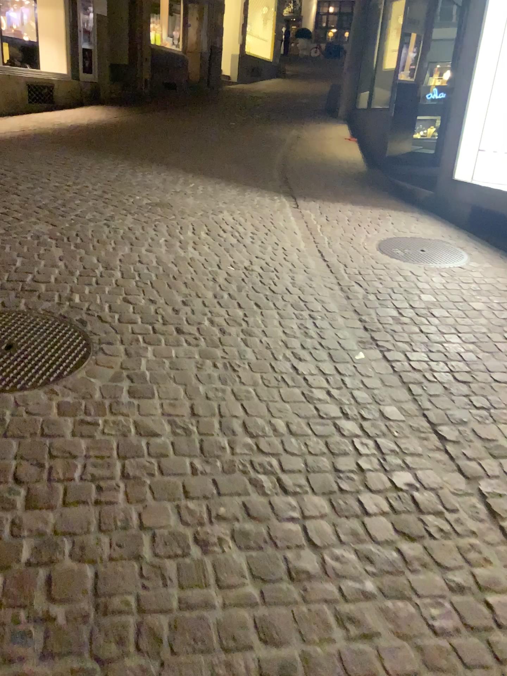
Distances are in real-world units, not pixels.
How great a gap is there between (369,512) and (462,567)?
12.4 inches

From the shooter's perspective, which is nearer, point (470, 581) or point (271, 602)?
point (271, 602)

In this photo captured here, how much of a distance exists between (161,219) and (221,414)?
2.41 m

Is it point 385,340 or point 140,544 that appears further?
point 385,340

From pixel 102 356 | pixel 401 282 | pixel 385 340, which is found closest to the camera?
pixel 102 356

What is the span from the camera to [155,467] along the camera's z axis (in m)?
1.88

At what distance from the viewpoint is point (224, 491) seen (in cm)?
185

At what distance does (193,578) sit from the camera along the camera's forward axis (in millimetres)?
1524

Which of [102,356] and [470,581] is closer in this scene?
[470,581]

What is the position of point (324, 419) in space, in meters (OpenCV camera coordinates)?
(0.30, 0.37, 2.31)

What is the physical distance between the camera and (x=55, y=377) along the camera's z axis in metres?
2.26

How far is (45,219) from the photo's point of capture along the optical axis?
385 cm

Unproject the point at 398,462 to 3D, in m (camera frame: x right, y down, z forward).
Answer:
(0.56, 0.50, 2.13)

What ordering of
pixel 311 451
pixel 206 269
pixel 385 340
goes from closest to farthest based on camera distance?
pixel 311 451 < pixel 385 340 < pixel 206 269

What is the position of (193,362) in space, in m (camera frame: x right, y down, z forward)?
(-0.27, 0.14, 2.54)

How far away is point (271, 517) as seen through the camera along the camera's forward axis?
5.83 feet

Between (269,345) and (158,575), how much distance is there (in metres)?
1.45

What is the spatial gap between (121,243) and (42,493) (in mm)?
2262

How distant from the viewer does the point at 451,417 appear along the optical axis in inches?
96.6

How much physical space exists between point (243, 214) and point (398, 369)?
244 centimetres

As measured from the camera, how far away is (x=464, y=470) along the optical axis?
2.16 meters

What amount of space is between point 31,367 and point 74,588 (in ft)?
3.58

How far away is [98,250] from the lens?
3.49m
